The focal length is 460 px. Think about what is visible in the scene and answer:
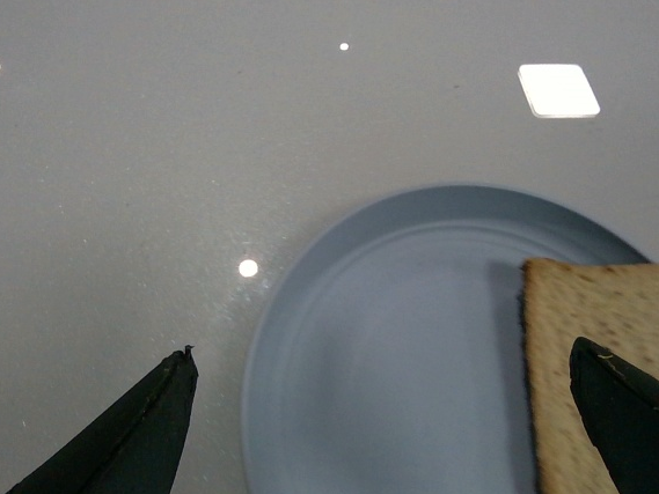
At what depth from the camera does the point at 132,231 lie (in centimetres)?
23.4

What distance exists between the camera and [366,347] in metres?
0.208

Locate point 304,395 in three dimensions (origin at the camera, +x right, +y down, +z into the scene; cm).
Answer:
(-1.0, 6.0, 18.7)

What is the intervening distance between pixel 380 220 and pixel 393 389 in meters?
0.075

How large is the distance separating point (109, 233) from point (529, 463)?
0.219 metres

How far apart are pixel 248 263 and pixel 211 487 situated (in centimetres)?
9.9

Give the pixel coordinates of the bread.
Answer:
(616, 344)

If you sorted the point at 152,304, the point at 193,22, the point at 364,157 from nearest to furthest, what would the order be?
the point at 152,304, the point at 364,157, the point at 193,22

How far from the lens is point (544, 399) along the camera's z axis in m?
0.172

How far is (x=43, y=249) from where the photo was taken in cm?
22.8

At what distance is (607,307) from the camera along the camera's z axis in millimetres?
184

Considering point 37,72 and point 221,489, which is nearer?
point 221,489

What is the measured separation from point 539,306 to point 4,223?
0.259m

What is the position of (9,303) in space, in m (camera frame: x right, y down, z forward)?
(-0.150, 0.027, 0.214)

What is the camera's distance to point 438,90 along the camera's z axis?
0.294 meters

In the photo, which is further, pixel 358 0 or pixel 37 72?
pixel 358 0

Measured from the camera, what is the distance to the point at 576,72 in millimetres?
308

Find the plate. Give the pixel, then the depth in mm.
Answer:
(397, 355), 207 mm

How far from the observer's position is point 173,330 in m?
0.210
